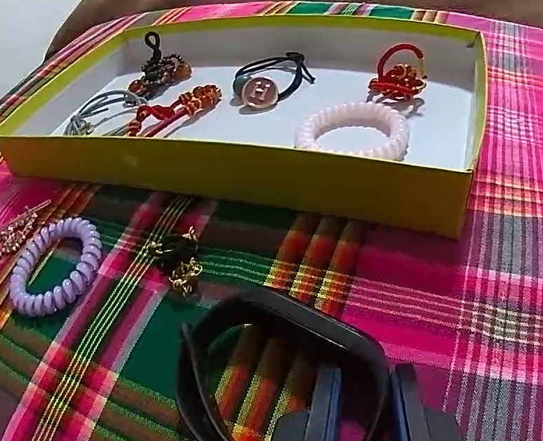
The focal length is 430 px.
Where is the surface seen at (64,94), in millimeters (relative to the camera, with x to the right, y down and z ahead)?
(-159, -96, 287)

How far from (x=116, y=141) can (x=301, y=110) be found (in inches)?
3.99

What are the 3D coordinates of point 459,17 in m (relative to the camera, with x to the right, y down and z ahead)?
(0.157, -0.190, 0.330)

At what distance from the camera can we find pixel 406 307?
137 mm

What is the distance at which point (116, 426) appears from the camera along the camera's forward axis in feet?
0.41

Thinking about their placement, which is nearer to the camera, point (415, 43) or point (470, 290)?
point (470, 290)

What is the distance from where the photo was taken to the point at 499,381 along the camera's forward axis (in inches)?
4.39

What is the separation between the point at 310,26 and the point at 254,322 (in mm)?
214

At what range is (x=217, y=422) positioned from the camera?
11.6cm

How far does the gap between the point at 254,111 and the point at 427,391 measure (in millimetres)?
177

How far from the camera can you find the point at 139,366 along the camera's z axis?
140 millimetres

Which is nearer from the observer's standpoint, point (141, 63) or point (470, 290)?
point (470, 290)

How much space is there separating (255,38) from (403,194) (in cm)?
19.6

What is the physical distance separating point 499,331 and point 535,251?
1.61 inches

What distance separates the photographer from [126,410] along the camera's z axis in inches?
5.05

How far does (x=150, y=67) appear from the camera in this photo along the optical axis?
0.28 m

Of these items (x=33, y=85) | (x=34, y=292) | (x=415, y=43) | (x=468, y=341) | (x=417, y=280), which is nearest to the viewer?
(x=468, y=341)

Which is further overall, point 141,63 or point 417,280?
point 141,63

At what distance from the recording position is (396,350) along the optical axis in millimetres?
127

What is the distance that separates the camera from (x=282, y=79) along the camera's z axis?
265mm

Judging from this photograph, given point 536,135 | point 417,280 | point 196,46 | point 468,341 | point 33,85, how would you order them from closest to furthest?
point 468,341 → point 417,280 → point 536,135 → point 196,46 → point 33,85

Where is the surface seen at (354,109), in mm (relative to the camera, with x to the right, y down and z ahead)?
(41, -58, 213)
